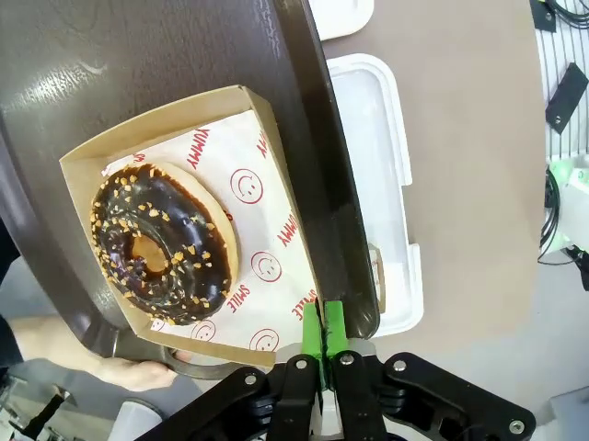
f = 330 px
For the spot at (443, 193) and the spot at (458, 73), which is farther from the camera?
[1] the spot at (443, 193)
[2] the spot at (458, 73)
[1]
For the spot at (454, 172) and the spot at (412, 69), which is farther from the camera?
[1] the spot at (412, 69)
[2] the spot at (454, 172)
[2]
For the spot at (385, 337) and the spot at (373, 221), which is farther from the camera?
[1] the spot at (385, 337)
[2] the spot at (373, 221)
[1]
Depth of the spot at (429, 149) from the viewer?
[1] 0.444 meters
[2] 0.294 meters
[1]
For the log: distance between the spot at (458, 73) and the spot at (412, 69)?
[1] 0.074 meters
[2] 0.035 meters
[1]
